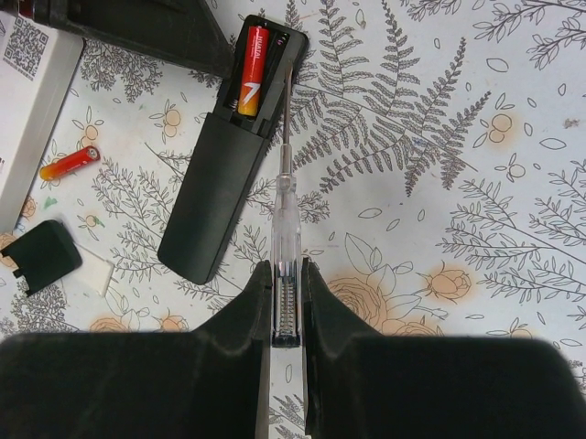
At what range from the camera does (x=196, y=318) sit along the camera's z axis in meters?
0.23

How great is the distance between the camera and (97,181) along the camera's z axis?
236 mm

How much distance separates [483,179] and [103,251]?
23.6cm

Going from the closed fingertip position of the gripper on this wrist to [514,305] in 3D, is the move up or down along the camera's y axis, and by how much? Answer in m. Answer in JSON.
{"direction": "down", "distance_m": 0.023}

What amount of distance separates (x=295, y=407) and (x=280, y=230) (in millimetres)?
139

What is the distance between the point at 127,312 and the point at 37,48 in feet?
0.56

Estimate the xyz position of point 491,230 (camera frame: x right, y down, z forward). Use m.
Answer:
(0.099, 0.003, 0.179)

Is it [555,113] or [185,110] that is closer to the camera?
[555,113]

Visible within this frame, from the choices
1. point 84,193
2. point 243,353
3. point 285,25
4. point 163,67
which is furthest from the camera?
point 84,193

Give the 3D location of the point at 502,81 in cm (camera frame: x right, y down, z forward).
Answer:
(9.8, -6.7, 16.8)

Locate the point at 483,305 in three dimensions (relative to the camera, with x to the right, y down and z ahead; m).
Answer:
(0.099, 0.043, 0.186)

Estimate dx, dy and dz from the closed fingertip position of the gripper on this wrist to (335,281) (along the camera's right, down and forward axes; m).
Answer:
(0.025, 0.014, 0.055)

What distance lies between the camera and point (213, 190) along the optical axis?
0.20 m

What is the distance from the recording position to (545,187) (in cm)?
17.0

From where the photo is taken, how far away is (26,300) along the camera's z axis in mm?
270

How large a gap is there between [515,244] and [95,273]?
0.844ft

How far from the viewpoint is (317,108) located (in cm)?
19.2

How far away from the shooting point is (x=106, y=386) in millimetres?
32

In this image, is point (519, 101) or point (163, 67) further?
point (163, 67)

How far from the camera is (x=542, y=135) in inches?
6.58

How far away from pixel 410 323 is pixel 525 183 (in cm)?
9.2

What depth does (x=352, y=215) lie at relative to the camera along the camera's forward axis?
196mm

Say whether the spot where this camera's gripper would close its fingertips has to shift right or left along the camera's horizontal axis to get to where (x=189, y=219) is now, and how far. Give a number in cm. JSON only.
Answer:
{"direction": "left", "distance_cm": 5.9}

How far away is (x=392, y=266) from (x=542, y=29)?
13.0 centimetres

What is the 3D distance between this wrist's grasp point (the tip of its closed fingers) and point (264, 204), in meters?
0.07

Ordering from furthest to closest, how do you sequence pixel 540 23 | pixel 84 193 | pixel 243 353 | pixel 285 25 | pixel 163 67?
pixel 84 193, pixel 163 67, pixel 285 25, pixel 540 23, pixel 243 353
